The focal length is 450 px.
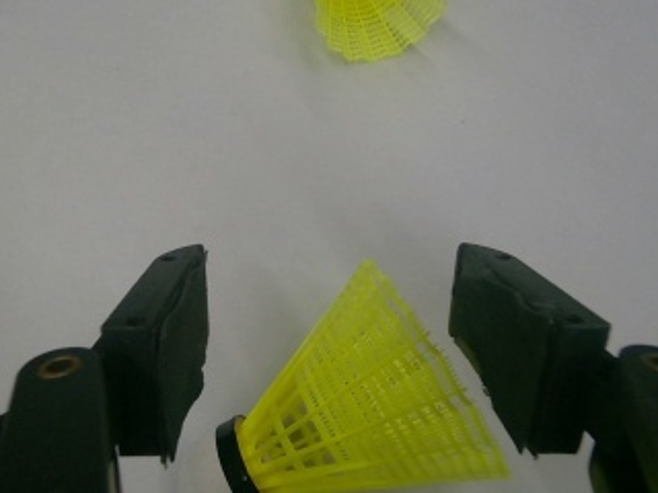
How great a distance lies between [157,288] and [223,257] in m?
0.088

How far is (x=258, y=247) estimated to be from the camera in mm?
169

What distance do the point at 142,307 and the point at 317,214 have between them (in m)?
0.111

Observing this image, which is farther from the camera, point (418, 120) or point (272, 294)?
point (418, 120)

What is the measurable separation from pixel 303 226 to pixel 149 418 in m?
0.114

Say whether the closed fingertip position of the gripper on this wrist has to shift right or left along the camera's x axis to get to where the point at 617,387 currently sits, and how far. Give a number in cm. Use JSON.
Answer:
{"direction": "right", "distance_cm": 4.0}

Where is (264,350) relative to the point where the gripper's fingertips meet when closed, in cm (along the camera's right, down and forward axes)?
(-2.2, 2.9, 4.0)

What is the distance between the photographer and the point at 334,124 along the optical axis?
0.196 m

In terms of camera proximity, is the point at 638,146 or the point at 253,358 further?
the point at 638,146

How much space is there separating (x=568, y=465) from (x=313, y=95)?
0.170 m

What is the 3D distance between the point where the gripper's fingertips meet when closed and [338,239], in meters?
0.062

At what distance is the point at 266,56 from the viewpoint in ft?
0.686

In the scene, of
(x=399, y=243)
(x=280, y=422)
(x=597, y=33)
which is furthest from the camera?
(x=597, y=33)

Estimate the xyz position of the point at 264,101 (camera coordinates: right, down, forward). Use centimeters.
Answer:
(-2.9, -6.5, 19.8)

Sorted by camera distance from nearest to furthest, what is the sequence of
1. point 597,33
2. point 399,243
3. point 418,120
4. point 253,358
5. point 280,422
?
point 280,422, point 253,358, point 399,243, point 418,120, point 597,33

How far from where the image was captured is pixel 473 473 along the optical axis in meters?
0.142

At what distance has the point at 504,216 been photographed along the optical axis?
0.185m

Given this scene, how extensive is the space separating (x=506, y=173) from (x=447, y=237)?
43mm

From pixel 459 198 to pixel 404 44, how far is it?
0.281ft

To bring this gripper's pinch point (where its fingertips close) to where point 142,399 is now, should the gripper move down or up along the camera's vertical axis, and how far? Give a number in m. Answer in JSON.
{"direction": "down", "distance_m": 0.017}

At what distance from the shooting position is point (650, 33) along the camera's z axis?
0.788 feet

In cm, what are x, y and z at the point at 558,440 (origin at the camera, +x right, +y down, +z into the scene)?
(3.7, 3.1, 7.5)

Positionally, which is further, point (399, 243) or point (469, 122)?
point (469, 122)

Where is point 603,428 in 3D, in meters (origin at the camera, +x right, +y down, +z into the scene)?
(0.039, 0.026, 0.067)

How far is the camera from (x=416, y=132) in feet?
0.653

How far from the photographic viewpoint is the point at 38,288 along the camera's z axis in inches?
6.01

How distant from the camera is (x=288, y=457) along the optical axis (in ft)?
0.402
